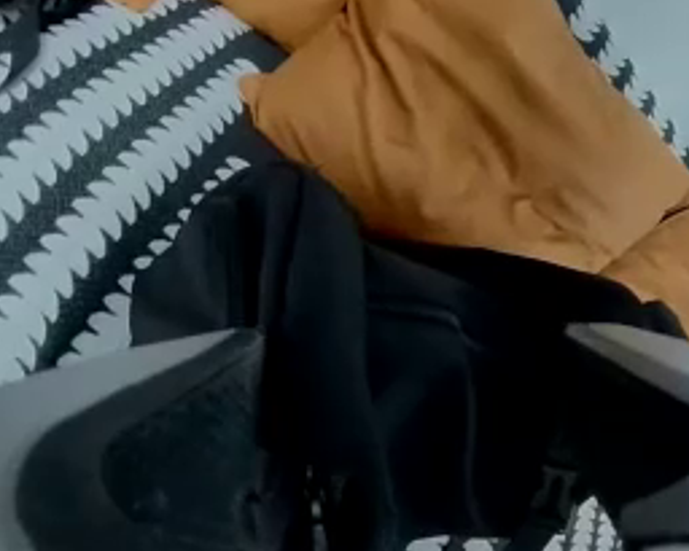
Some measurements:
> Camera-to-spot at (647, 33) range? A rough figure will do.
45 centimeters
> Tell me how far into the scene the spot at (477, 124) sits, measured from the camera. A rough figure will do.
42 centimeters
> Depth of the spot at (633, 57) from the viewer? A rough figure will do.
49 centimeters
